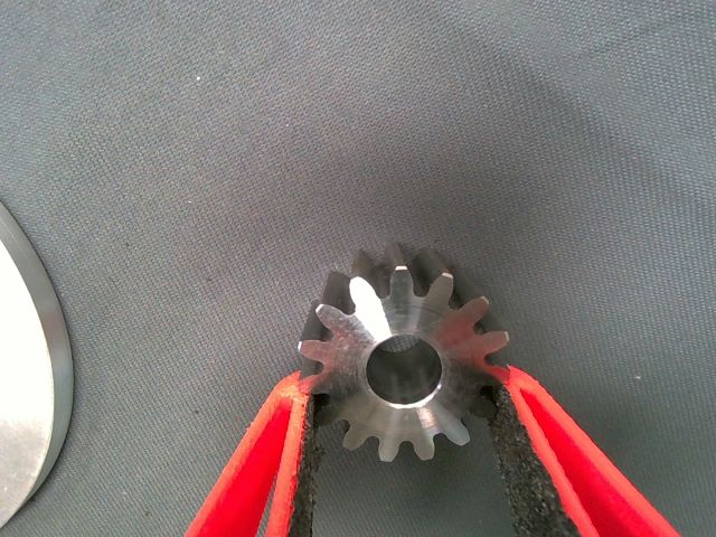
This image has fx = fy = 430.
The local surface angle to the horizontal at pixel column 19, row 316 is 1 deg.
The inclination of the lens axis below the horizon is 76 deg.
